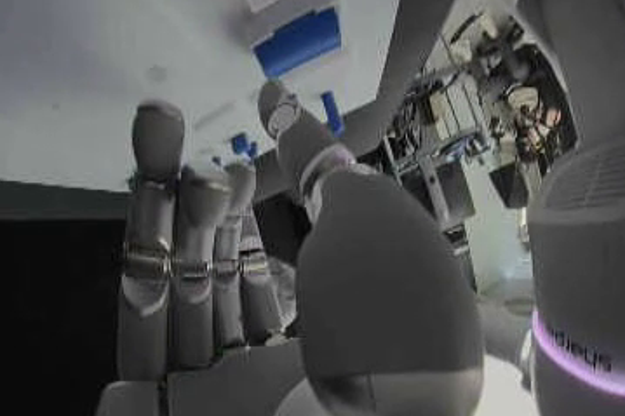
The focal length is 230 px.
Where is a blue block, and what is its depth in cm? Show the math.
Pixel: (309, 37)
Opposite edges: (291, 23), (308, 59)
Size in pixels = √((308 − 291)² + (59 − 23)²) = 40 px
Real size ≈ 2.3 cm
Depth = focal length × real size ÷ size in pixels = 230 × 2.3 ÷ 40 = 13.2 cm
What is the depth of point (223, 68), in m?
0.18
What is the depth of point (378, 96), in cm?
34.5
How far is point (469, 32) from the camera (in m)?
1.57
